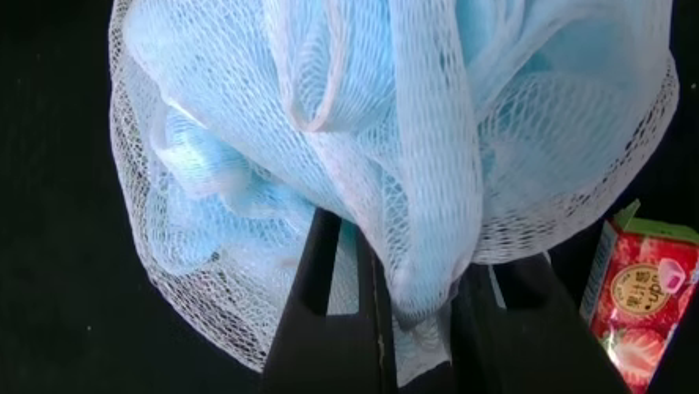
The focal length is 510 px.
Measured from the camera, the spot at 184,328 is 211 mm away.
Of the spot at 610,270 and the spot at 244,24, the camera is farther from the spot at 610,270.
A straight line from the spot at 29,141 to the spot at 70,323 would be 79 mm long.
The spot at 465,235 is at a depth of 85 mm.
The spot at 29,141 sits 185 mm from the camera.
